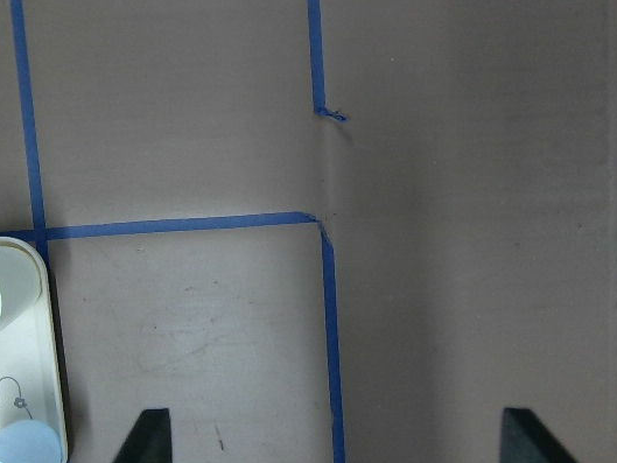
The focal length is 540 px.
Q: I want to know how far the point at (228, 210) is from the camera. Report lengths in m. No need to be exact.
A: about 0.45 m
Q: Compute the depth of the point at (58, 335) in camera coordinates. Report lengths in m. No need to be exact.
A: about 0.46 m
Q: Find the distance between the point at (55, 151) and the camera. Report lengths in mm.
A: about 444 mm
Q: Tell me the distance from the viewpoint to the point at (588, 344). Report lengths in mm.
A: about 469 mm
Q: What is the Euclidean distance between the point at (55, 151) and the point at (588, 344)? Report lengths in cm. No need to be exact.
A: about 48 cm
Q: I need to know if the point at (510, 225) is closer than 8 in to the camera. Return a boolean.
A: false
